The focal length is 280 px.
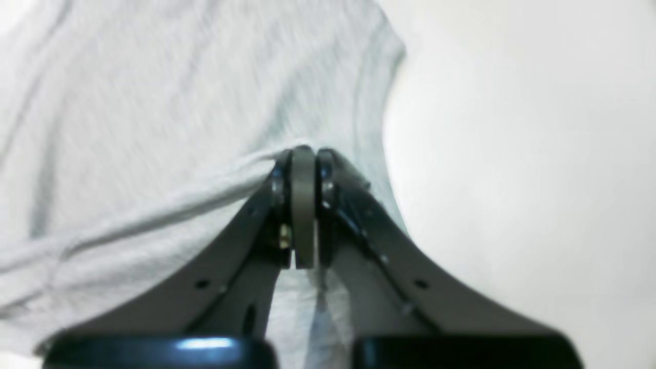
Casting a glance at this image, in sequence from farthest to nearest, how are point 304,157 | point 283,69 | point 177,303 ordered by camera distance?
point 283,69 → point 304,157 → point 177,303

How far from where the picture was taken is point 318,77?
0.204 m

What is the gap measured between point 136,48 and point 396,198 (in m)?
0.257

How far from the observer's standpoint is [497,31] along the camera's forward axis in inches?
7.30

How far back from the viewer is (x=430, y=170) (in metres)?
0.175

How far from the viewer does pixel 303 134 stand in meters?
0.191

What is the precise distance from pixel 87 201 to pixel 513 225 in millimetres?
303

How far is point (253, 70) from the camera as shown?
216mm

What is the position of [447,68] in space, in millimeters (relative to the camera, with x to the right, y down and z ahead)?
(80, -77, 187)

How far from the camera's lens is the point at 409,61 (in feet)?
0.633

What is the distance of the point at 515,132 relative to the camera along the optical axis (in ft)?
0.557

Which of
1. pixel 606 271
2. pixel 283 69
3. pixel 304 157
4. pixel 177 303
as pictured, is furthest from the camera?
pixel 283 69

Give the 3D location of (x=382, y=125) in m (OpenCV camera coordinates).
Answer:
(0.036, -0.039, 0.187)

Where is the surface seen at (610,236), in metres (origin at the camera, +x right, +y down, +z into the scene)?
(0.152, 0.028, 0.149)

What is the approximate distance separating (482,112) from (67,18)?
380 millimetres

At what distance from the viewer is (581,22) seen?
17.6cm

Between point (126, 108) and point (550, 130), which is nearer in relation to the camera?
point (550, 130)

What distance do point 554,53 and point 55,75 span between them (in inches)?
15.87

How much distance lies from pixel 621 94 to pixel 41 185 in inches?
16.65

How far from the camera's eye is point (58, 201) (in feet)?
0.745

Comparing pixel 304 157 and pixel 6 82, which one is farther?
pixel 6 82

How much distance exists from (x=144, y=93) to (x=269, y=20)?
0.119 m
